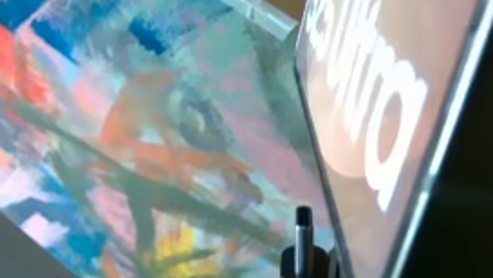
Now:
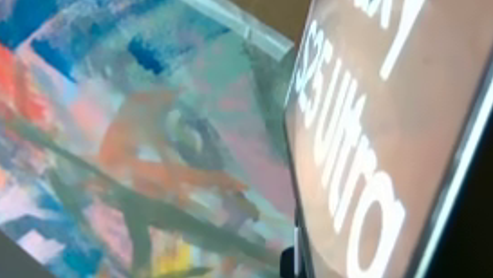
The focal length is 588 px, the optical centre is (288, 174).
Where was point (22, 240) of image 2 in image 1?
[25, 224]
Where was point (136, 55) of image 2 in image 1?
[137, 35]
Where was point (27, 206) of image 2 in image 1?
[30, 189]
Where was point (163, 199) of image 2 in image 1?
[166, 181]
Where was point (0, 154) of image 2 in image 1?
[3, 137]
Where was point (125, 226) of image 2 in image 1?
[129, 209]
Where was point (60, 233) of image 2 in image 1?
[64, 216]
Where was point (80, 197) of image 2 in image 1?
[83, 180]
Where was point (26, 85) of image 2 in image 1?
[27, 67]
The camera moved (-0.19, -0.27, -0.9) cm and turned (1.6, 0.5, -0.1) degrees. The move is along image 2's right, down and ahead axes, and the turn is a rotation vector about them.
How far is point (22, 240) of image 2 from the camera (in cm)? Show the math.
Match in image 1: (25, 224)
Lens distortion: small
Corrected for the turn = (25, 224) rotated by (-1.6, -0.5, 0.1) degrees = (18, 240)
Parallax in x = 18 - 22 = -4 px, too small to triangulate
Estimated depth ≈ 123.5 cm
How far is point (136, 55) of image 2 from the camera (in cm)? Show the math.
Match in image 1: (137, 35)
Lens distortion: small
Corrected for the turn = (137, 35) rotated by (-1.6, -0.5, 0.1) degrees = (133, 52)
Parallax in x = 133 - 136 = -3 px, too small to triangulate
Estimated depth ≈ 87.8 cm
